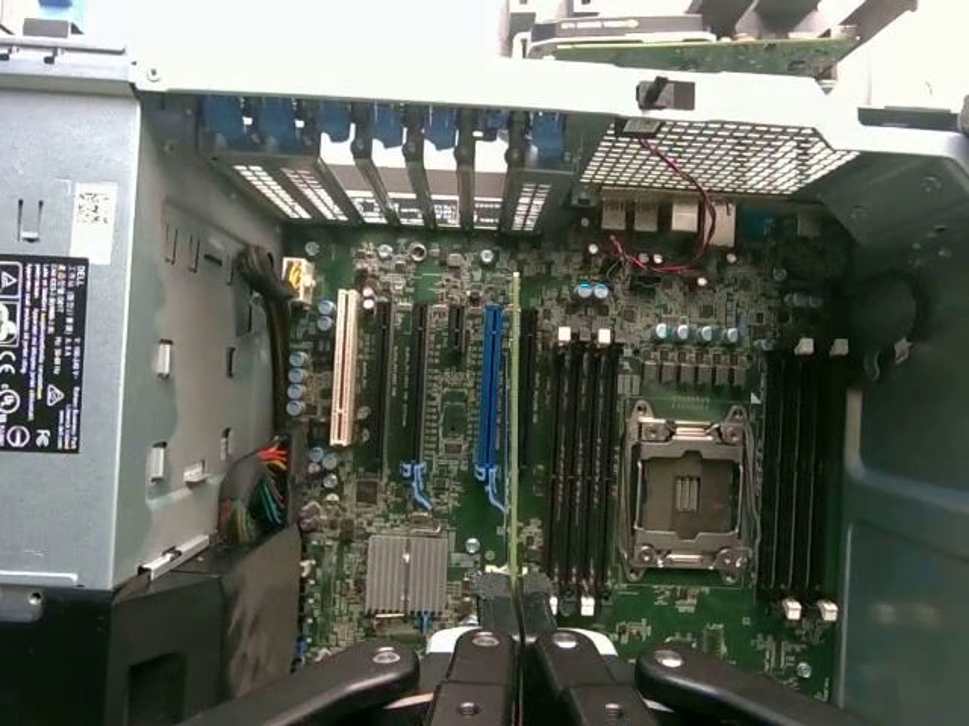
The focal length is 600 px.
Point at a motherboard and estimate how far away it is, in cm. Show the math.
Position in the image: (567, 407)
Edges: (310, 435), (836, 453)
Size in the image = sqrt((836 - 310)^2 + (453 - 435)^2) = 526 px
True size: about 30.3 cm
Distance = focal length * true size / size in the image = 600 * 30.3 / 526 = 34.6 cm
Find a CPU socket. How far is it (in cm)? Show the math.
Position in the image: (685, 492)
Edges: (682, 567), (689, 422)
Size in the image = sqrt((689 - 682)^2 + (567 - 422)^2) = 145 px
True size: about 8.3 cm
Distance = focal length * true size / size in the image = 600 * 8.3 / 145 = 34.3 cm
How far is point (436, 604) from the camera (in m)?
0.33
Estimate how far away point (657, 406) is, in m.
0.34
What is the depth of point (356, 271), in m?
0.34
